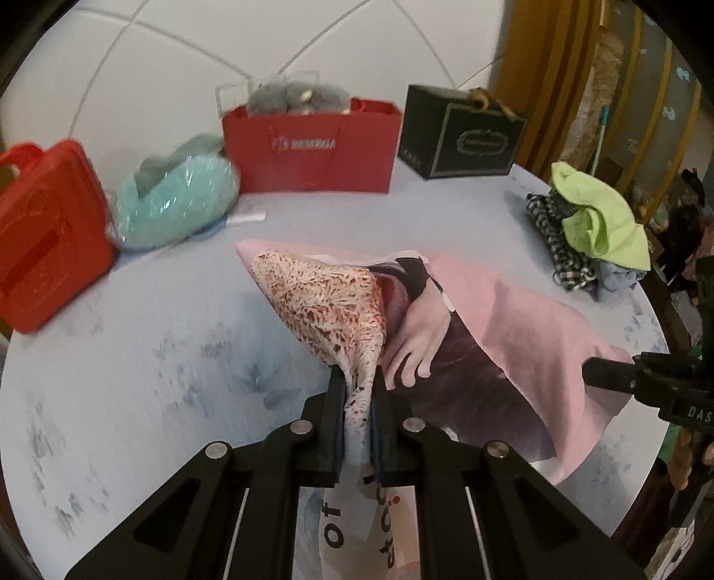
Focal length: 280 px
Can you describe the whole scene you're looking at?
I'm looking at a pale table with a faint floral pattern, where a pink piece of fabric with printed areas is being held up by the gripper in front of me and another black gripper on the right. Along the far side are a red bag, a black box-like bag and a pale teal plastic bundle, with a red item on the left. A small pile of folded cloths, including a lime-green one, sits on the right.

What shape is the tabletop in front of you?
Round

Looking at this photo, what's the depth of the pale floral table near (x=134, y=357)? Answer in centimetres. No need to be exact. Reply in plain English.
I'd say 25 cm.

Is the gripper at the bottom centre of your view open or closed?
Closed

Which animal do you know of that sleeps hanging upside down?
Many bats sleep hanging upside down.

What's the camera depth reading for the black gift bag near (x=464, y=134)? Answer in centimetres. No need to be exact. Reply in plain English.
It's roughly 43 cm from the lens.

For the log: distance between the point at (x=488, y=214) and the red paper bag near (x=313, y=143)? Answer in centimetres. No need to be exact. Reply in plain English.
Approximately 32 cm.

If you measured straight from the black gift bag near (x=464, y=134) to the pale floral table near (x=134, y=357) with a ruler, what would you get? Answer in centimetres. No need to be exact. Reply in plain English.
Best guess: 64 cm.

